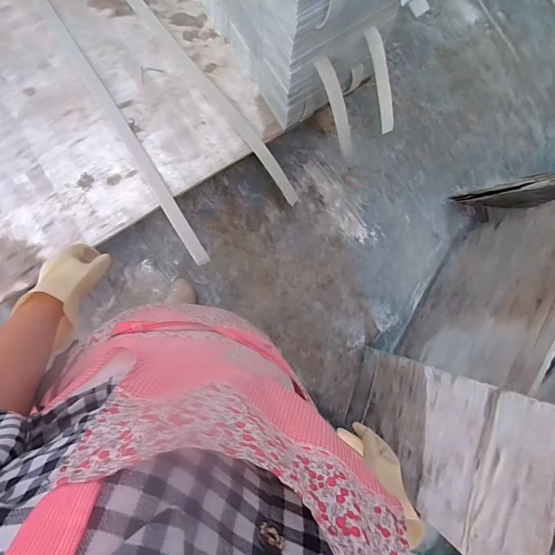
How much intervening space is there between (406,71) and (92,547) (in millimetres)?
1576

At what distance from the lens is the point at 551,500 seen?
21.95 inches

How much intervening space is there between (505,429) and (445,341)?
38.0cm

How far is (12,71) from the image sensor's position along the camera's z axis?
3.000 ft

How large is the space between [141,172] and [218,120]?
24.5 cm

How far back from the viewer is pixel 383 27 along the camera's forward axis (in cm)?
85.0

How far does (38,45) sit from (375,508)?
48.04 inches

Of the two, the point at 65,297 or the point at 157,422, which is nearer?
the point at 157,422

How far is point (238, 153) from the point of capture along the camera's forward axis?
3.217 ft

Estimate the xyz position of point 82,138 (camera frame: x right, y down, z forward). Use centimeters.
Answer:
(-49.0, -34.7, 92.0)

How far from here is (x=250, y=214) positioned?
1.225 meters

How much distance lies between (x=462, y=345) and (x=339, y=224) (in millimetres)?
551

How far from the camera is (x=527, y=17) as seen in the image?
1.435 meters

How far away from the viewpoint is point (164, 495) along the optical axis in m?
0.155

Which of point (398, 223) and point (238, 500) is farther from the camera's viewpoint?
point (398, 223)

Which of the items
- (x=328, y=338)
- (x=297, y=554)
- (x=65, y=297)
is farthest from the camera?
(x=328, y=338)

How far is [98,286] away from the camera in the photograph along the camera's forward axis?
1.156 meters

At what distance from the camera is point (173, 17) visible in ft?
3.250

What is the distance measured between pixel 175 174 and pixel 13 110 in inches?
16.33

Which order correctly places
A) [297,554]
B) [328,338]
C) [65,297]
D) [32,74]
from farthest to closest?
[328,338], [32,74], [65,297], [297,554]

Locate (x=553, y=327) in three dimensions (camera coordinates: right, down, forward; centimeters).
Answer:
(53.6, 9.8, 71.3)

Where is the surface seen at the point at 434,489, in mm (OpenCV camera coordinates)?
(335, 453, 784)

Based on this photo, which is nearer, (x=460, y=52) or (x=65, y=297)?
(x=65, y=297)
